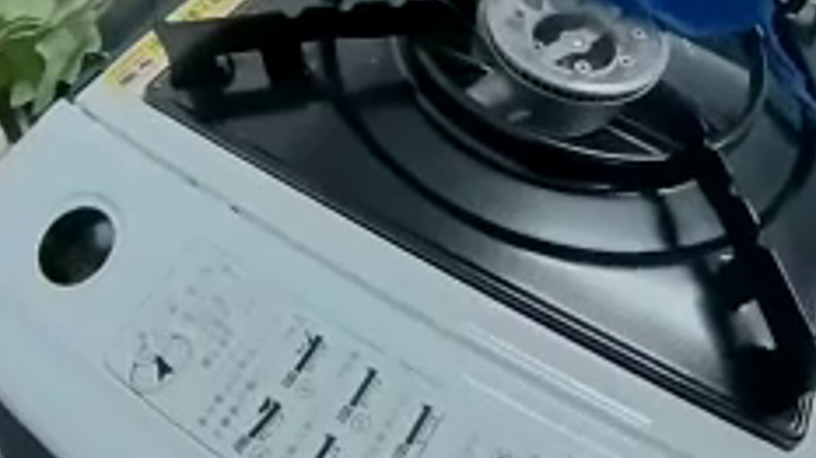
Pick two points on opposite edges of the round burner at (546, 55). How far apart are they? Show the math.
True size ~ 6.2 cm
Endpoints: (476, 18), (633, 102)
Apparent size = sqrt((633 - 476)**2 + (102 - 18)**2) = 178 px
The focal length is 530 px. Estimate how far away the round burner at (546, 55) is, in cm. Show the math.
Distance = focal length * true size / apparent size = 530 * 6.2 / 178 = 18.5 cm
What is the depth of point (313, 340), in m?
0.118
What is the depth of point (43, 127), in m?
0.136
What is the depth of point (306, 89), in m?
0.153
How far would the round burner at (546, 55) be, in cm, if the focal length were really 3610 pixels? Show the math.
Distance = focal length * true size / apparent size = 3610 * 6.2 / 178 = 125.7 cm
